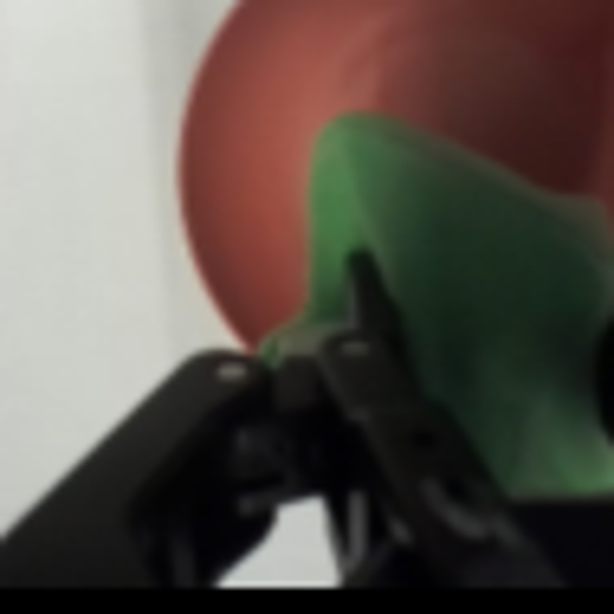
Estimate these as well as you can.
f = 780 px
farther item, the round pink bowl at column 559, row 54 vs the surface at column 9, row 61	surface at column 9, row 61
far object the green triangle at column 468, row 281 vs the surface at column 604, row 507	green triangle at column 468, row 281
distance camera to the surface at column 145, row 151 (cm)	31.5
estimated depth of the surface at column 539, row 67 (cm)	26.7
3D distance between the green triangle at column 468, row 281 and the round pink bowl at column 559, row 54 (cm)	16.0
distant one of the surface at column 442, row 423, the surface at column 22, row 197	surface at column 22, row 197
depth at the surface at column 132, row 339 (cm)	34.8
